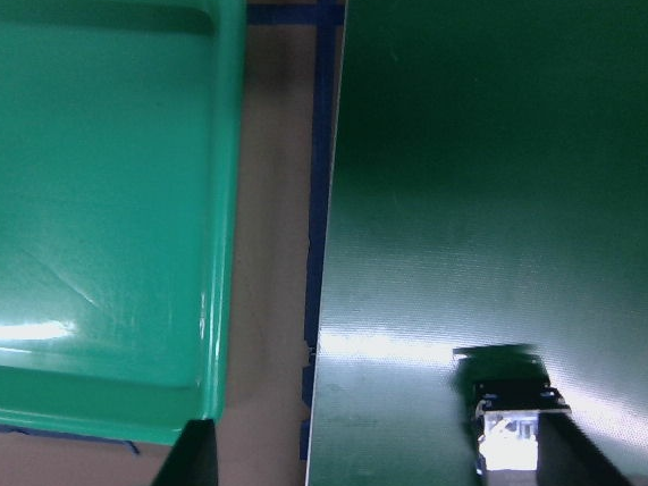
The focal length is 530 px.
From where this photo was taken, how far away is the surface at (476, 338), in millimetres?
I'd estimate 220 millimetres.
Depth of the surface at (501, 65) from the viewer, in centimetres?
About 19.7 centimetres from the camera.
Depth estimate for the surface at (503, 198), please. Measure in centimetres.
It's about 20.7 centimetres away.
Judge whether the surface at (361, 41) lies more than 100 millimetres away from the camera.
Yes
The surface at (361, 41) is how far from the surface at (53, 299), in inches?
Looks like 8.9 inches.
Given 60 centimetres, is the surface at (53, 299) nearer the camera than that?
Yes
